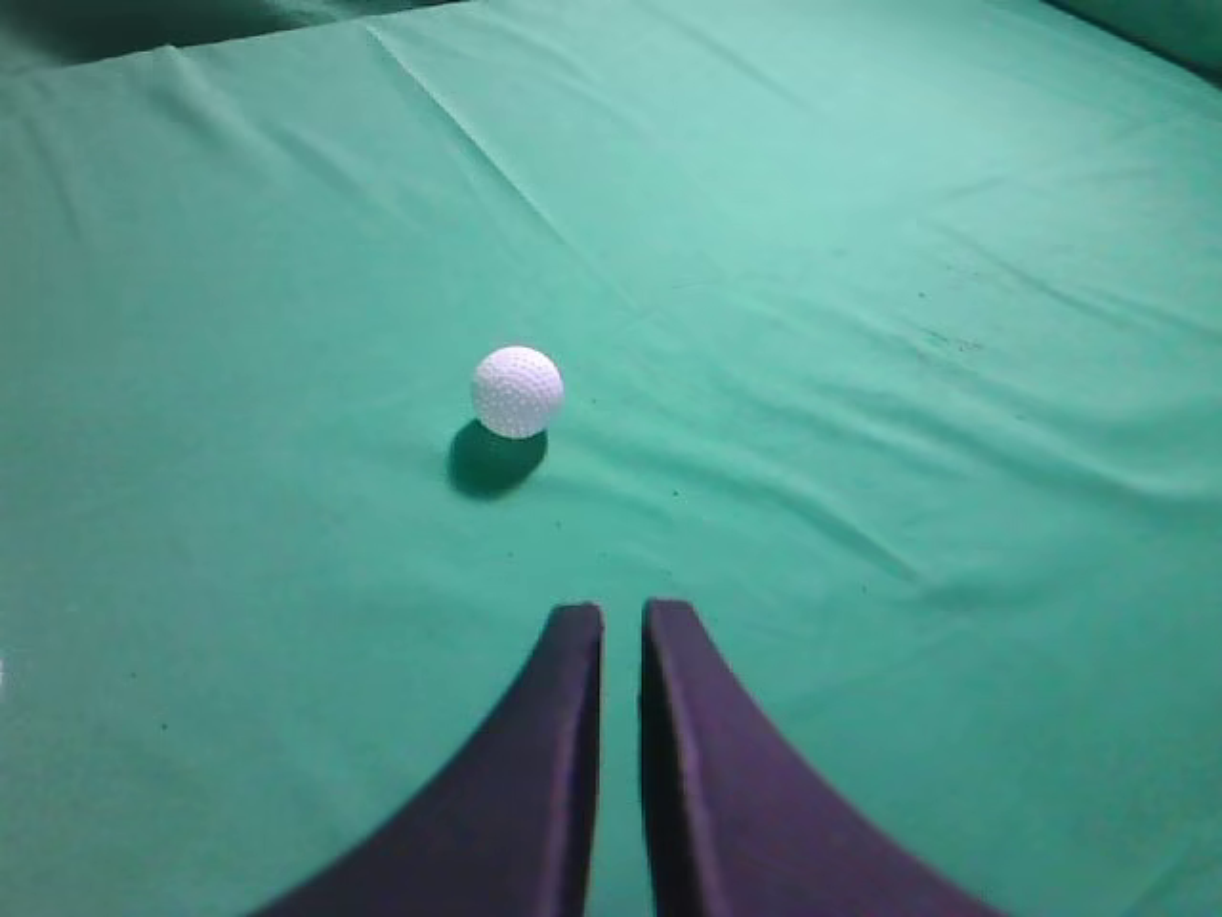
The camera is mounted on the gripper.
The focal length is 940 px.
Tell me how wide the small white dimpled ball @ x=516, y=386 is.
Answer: The small white dimpled ball @ x=516, y=386: about 3.7 cm.
